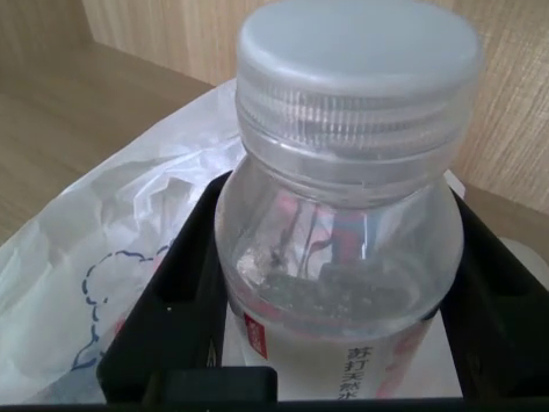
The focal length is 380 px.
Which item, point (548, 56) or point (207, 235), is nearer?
point (207, 235)

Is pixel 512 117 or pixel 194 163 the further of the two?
pixel 512 117

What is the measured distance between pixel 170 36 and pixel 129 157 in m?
0.294

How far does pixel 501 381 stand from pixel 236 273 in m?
0.057

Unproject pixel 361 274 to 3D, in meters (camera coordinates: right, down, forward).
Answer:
(0.018, 0.014, 0.077)

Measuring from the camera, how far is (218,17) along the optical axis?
15.41 inches

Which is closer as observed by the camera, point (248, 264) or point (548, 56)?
point (248, 264)

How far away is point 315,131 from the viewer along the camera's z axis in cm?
6.4

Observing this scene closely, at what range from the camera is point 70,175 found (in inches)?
13.11

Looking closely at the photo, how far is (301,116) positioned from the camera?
2.50 inches

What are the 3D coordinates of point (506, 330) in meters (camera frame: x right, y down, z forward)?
(0.044, 0.024, 0.070)

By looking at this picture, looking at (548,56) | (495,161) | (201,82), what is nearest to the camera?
(548,56)

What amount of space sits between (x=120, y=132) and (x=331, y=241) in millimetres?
355

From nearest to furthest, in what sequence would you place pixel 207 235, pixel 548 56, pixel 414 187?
pixel 414 187, pixel 207 235, pixel 548 56

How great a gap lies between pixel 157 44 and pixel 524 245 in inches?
17.60

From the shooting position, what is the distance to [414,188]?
71mm

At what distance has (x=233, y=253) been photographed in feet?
0.282

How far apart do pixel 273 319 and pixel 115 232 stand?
15.6 cm

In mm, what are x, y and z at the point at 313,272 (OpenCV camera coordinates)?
(8, 13, 77)

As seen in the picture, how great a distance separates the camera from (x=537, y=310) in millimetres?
73

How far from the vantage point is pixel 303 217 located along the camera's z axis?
0.076m

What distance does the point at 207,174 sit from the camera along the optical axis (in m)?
0.211

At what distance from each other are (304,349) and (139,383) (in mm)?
35
